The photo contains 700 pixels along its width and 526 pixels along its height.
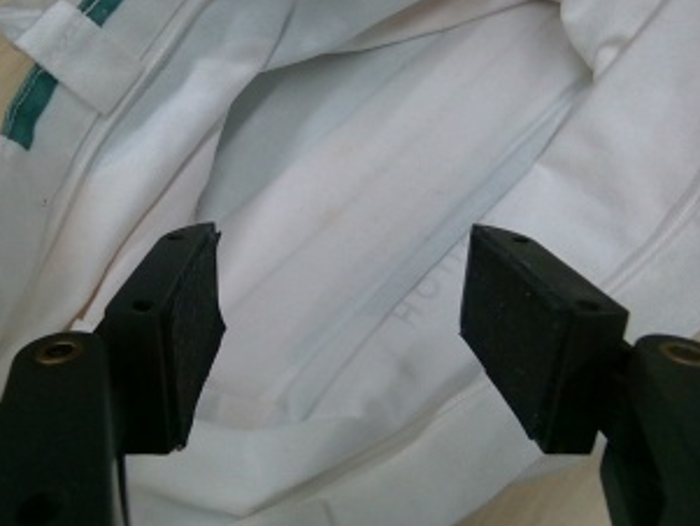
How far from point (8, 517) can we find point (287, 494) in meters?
0.109

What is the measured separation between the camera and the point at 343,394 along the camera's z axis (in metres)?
0.162

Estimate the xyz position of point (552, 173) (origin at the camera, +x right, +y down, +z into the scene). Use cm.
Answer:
(7.5, -3.4, 19.6)

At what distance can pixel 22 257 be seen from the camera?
143 millimetres

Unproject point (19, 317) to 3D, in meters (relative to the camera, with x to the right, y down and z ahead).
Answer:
(-0.102, 0.017, 0.148)

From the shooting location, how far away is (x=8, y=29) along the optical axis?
0.574 ft

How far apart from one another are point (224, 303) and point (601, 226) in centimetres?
14.6

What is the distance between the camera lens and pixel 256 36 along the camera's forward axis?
208 millimetres

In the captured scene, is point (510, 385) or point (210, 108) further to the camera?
point (210, 108)

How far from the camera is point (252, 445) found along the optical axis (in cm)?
15.3

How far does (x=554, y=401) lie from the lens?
8.2 cm

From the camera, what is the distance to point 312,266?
21.0 centimetres

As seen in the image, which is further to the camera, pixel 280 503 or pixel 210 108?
pixel 210 108

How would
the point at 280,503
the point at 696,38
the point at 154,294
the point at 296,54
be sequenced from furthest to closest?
the point at 296,54 → the point at 696,38 → the point at 280,503 → the point at 154,294

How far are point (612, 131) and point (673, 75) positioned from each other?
3.0 centimetres

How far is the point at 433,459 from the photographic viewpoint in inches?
5.82

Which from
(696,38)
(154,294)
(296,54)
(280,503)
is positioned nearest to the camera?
(154,294)

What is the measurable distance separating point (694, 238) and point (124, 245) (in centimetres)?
19.2

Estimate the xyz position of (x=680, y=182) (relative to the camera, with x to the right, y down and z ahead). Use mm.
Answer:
(113, -28, 181)

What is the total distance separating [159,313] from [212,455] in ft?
0.309

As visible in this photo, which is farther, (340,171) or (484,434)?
(340,171)

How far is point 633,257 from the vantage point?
6.97 inches

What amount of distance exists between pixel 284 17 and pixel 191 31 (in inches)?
1.63
